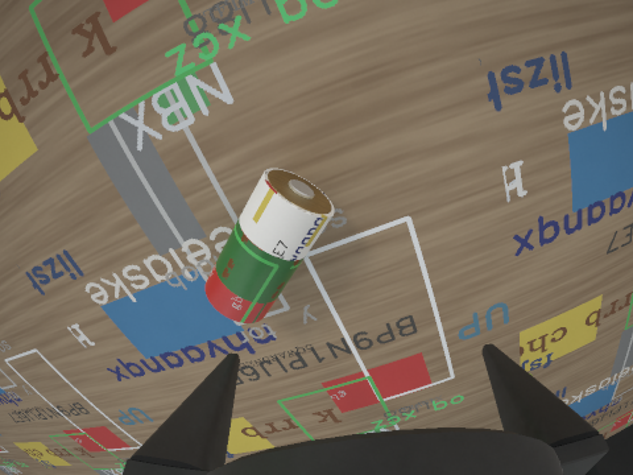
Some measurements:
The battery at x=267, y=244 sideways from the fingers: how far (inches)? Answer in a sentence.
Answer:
Seen from the wrist camera, the battery at x=267, y=244 is offset from the fingertips by 1.2 inches to the left.
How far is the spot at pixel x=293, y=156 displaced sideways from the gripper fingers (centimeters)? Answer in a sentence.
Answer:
The side offset from the fingertips to the spot at pixel x=293, y=156 works out to 2.3 centimeters to the left.
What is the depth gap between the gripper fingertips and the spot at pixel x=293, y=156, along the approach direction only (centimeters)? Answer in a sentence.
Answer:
The approach depth from the fingertips to the spot at pixel x=293, y=156 is about 4.4 centimeters.
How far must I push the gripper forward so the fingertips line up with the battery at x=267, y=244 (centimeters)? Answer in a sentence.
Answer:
In the pointing direction, the distance still to close between the jaws and the battery at x=267, y=244 is 1.8 centimeters.
